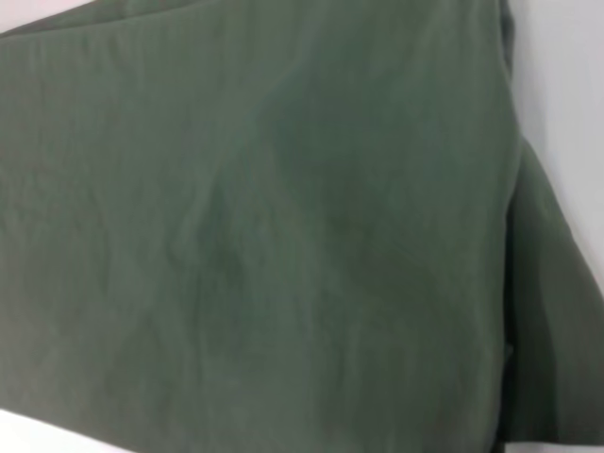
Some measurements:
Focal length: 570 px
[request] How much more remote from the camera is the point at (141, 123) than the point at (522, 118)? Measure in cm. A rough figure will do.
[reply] around 9 cm
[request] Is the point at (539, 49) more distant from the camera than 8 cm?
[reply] yes
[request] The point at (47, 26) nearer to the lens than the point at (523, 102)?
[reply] no
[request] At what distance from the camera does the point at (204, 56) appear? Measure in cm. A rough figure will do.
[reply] around 27 cm
